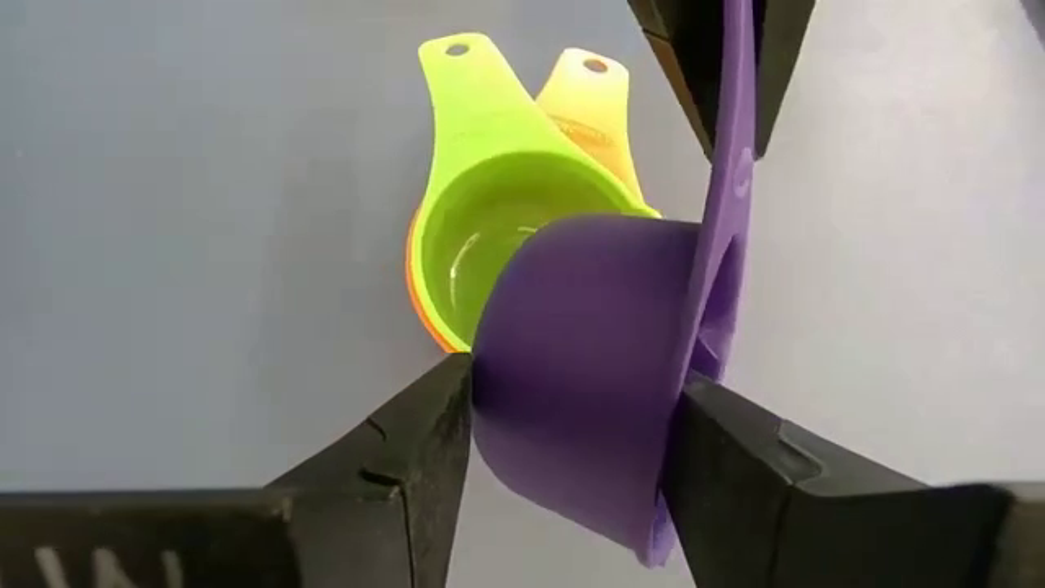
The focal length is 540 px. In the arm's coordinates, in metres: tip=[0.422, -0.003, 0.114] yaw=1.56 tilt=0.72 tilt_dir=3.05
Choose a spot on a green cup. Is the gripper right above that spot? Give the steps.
Green cup: pixel (516, 180)
Going straight down, the gripper lands at: (574, 393)
Error right in the picture ~ -0.009 m
Error up in the picture ~ 0.077 m
Picture right, in the arm's axes = (cos(yaw), sin(yaw)) = (cos(1.56), sin(1.56)) = (0.011, 1.000)
Picture up, in the arm's axes = (-sin(yaw), cos(yaw)) = (-1.000, 0.011)
Move = error right * picture right + error up * picture up = -0.009 * (0.011, 1.000) + 0.077 * (-1.000, 0.011) = (-0.077, -0.008) m
New position = tip + move = (0.422, -0.003) + (-0.077, -0.008) = (0.345, -0.011) m
Length of the move = sqrt((-0.077)**2 + (-0.008)**2) = 0.077 m
Lined up (within 0.02 m)? 0.077 >= 0.02, so no
